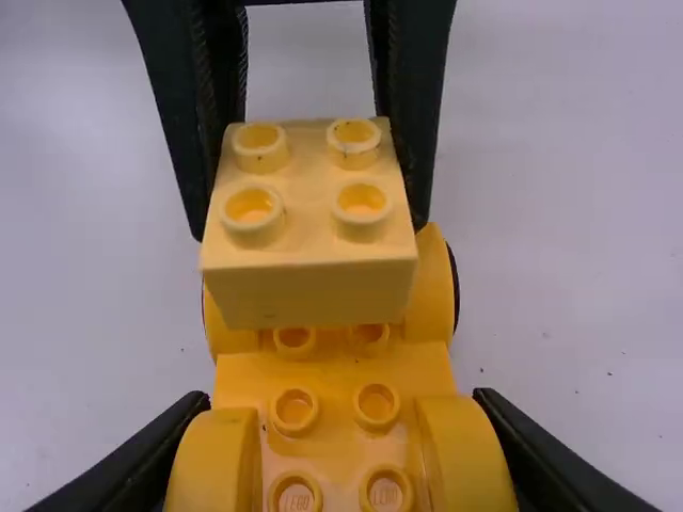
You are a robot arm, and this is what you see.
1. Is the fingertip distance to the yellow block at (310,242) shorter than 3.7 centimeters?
Nope.
